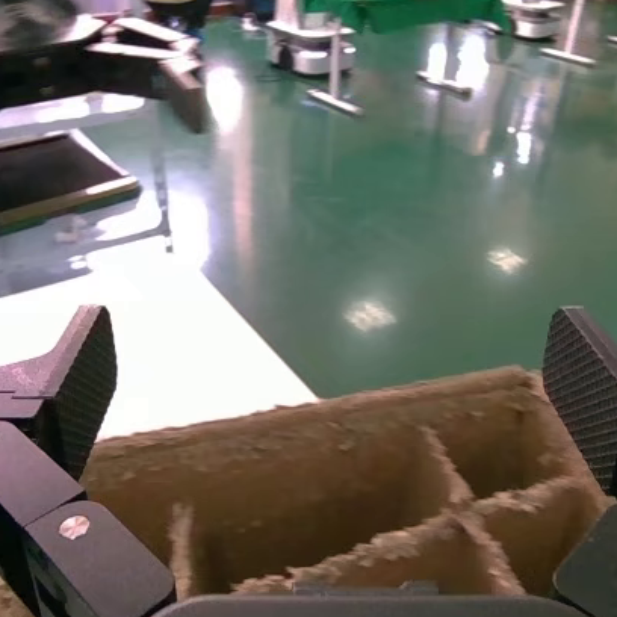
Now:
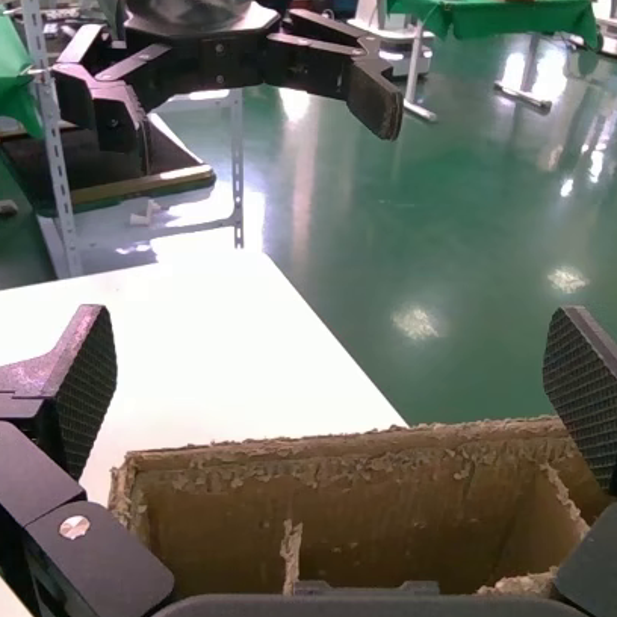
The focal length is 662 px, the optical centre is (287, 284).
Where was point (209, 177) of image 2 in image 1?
[134, 189]
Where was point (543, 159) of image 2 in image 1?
[472, 144]
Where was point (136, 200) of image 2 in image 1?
[62, 217]
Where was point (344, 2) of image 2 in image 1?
[264, 5]
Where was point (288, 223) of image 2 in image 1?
[226, 227]
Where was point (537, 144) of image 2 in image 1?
[464, 130]
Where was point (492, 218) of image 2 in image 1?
[424, 205]
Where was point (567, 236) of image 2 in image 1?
[502, 217]
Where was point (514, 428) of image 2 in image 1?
[403, 397]
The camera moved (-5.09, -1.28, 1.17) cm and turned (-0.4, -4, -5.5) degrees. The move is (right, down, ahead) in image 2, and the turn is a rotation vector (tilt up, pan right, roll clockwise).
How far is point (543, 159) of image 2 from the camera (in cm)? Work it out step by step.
Same point in image 1: (472, 144)
Lens distortion: small
With the camera's turn undone = (472, 144) rotated by (0.4, 4, 5.5) degrees = (536, 157)
Parallax in x = 536 − 543 = -7 px, too small to triangulate
Estimated depth ≈ 366.6 cm
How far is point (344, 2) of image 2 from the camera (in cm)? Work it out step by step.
Same point in image 1: (264, 5)
Lens distortion: small
With the camera's turn undone = (264, 5) rotated by (0.4, 4, 5.5) degrees = (337, 0)
Parallax in x = 337 − 344 = -7 px, too small to triangulate
Estimated depth ≈ 626.0 cm
